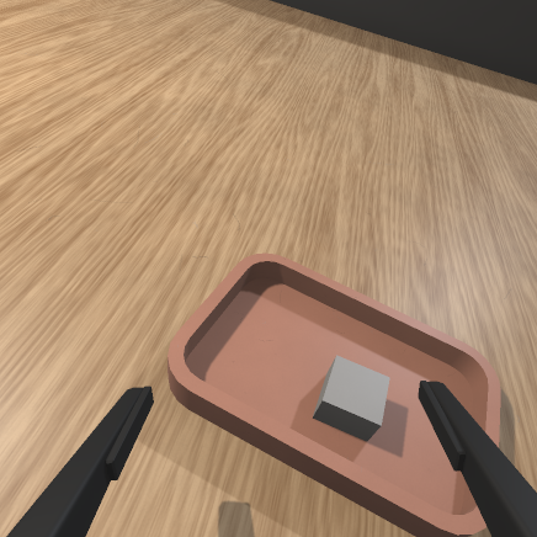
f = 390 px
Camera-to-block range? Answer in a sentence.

That's 17.5cm.

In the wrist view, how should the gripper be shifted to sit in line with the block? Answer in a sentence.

I'd say 2.9cm to the right and 3.2cm down.

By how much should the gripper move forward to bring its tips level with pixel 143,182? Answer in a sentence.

That'd be 18.4cm.

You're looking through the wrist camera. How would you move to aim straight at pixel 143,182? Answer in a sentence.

10.1cm to the left and 4.3cm up should do it.

